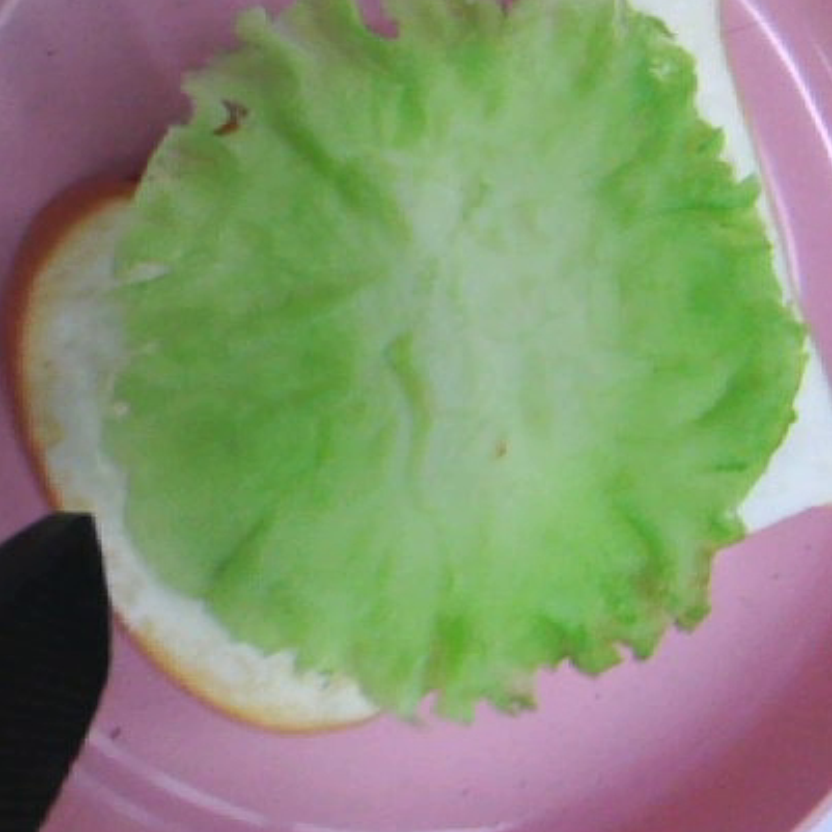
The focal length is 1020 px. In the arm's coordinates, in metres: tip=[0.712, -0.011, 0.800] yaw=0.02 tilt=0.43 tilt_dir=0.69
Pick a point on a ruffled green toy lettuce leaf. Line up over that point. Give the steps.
Ruffled green toy lettuce leaf: pixel (459, 382)
Going straight down, the gripper lands at: (381, 491)
Error right in the picture: about 0.012 m
Error up in the picture: about 0.016 m
Picture right, in the arm's axes = (cos(yaw), sin(yaw)) = (cos(0.02), sin(0.02)) = (1.000, 0.020)
Picture up, in the arm's axes = (-sin(yaw), cos(yaw)) = (-0.020, 1.000)
Move = error right * picture right + error up * picture up = 0.012 * (1.000, 0.020) + 0.016 * (-0.020, 1.000) = (0.012, 0.016) m
New position = tip + move = (0.712, -0.011) + (0.012, 0.016) = (0.724, 0.005) m
Distance to move = sqrt(0.012^2 + 0.016^2) = 0.02000 m
Already lined up (within 0.02 m)? 0.02000 >= 0.02, so no
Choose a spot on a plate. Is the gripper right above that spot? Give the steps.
Plate: pixel (19, 9)
Going straight down, the gripper lands at: (381, 491)
Error right in the picture: about -0.051 m
Error up in the picture: about 0.071 m
Picture right, in the arm's axes = (cos(yaw), sin(yaw)) = (cos(0.02), sin(0.02)) = (1.000, 0.020)
Picture up, in the arm's axes = (-sin(yaw), cos(yaw)) = (-0.020, 1.000)
Move = error right * picture right + error up * picture up = -0.051 * (1.000, 0.020) + 0.071 * (-0.020, 1.000) = (-0.052, 0.070) m
New position = tip + move = (0.712, -0.011) + (-0.052, 0.070) = (0.660, 0.059) m
Distance to move = sqrt((-0.052)^2 + 0.070^2) = 0.087 m
Lined up (within 0.02 m)? 0.087 >= 0.02, so no
